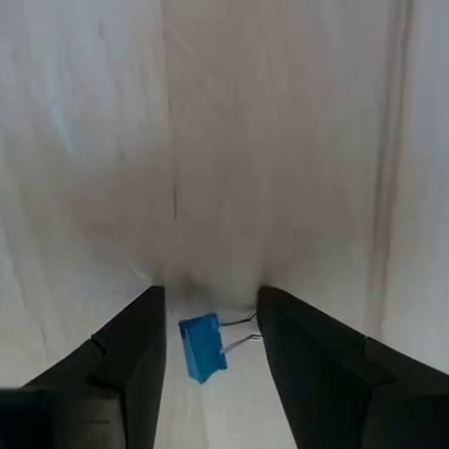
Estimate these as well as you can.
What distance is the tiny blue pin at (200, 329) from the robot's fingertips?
10 mm.
